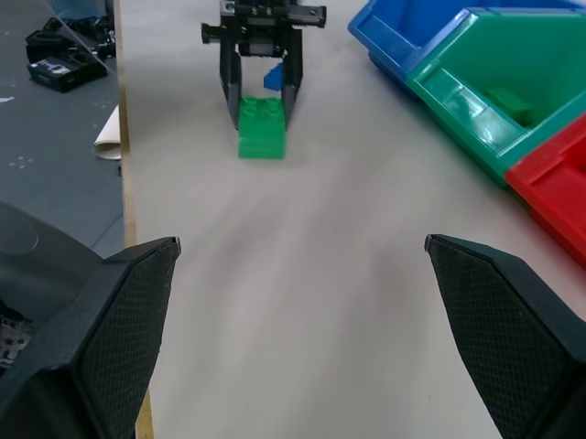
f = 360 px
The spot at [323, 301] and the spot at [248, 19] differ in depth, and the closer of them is the spot at [323, 301].
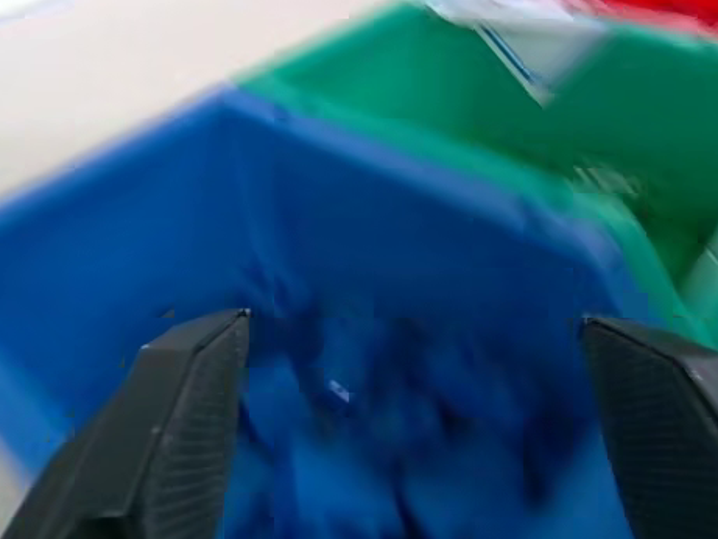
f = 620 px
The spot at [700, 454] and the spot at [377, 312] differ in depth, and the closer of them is the spot at [700, 454].
